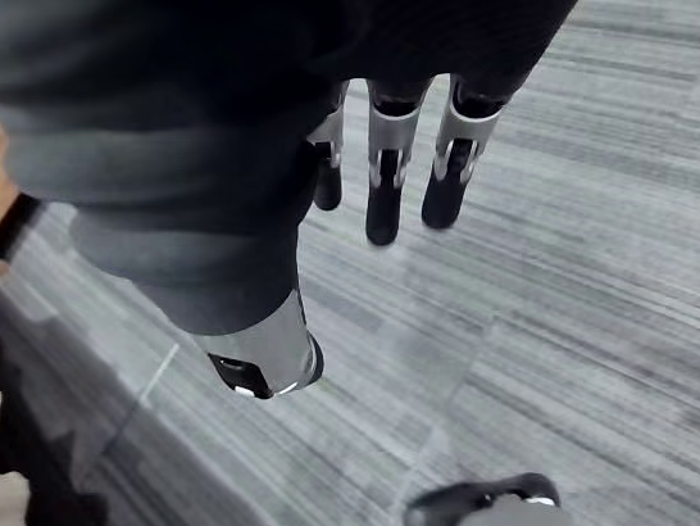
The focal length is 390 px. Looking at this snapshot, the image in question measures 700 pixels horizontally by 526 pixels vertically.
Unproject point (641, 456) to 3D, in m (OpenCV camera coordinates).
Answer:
(0.357, 0.237, 0.480)

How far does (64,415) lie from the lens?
74.7 centimetres

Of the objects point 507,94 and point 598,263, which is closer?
point 507,94

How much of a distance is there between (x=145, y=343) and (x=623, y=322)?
2.692 ft

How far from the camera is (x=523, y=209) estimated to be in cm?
63.8

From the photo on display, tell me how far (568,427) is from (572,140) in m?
0.447

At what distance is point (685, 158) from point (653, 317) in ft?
0.831

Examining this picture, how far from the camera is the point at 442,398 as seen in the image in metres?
0.562

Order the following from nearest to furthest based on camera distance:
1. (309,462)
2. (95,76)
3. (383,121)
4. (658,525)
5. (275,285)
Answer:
1. (95,76)
2. (275,285)
3. (383,121)
4. (658,525)
5. (309,462)

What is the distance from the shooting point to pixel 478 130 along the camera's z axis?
0.154 meters

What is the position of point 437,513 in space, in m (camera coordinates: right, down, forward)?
(0.117, 0.337, 0.510)

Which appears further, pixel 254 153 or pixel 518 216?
pixel 518 216

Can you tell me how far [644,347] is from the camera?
52.4 centimetres

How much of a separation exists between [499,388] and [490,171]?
1.175 feet

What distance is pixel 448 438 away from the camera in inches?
21.33

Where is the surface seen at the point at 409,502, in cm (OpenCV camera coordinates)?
(8.2, 33.2, 52.6)

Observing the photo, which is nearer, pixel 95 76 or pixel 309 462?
pixel 95 76

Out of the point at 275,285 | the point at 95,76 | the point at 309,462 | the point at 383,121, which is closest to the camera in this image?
the point at 95,76

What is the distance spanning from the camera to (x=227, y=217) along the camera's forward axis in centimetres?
6.8

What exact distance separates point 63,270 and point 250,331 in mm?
1062

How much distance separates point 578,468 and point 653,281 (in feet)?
0.893

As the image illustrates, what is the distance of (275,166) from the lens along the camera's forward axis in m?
0.066

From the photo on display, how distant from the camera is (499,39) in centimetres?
7.9
